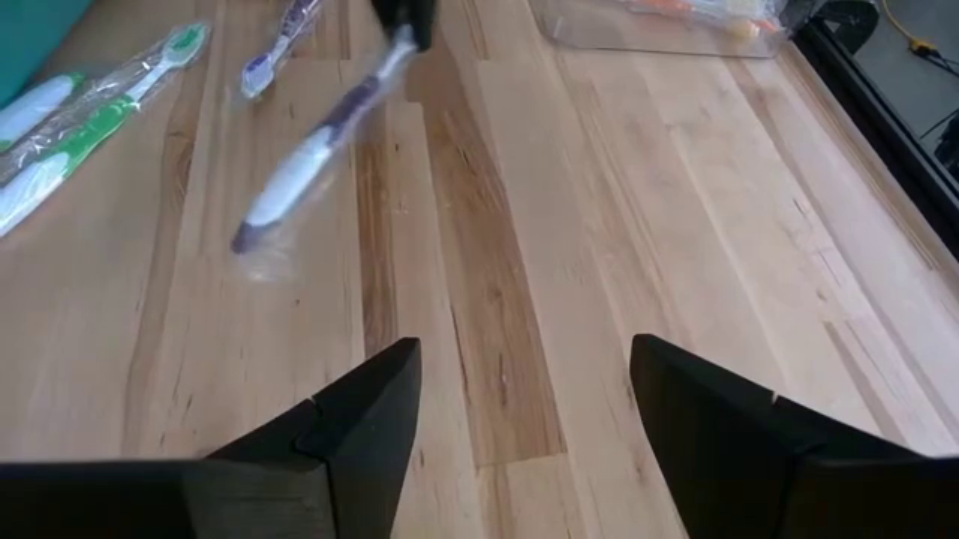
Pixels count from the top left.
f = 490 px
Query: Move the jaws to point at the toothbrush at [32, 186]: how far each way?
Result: left 0.235m, up 0.011m
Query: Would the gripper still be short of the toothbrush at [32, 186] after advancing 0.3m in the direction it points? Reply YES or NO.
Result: NO
